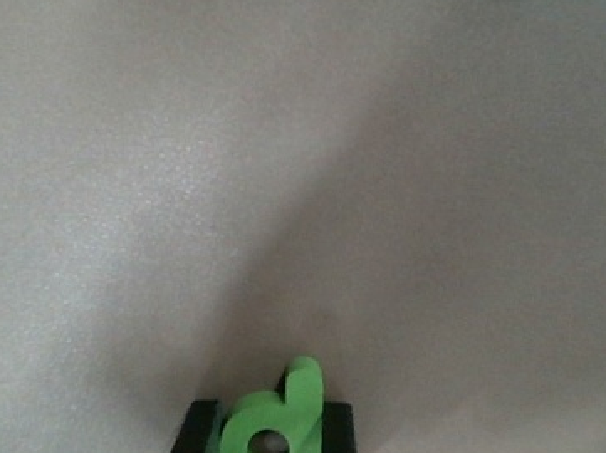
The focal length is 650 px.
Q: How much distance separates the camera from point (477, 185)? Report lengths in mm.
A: About 150 millimetres from the camera.
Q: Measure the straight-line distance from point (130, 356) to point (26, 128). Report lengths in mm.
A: Roughly 58 millimetres in a straight line.
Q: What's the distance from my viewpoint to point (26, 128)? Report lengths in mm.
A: About 148 millimetres from the camera.
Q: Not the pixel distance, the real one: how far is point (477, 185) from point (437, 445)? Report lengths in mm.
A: I'd say 65 millimetres.
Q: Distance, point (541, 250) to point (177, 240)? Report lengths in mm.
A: Somewhere around 86 millimetres.
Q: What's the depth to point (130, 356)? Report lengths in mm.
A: I'd estimate 157 millimetres.
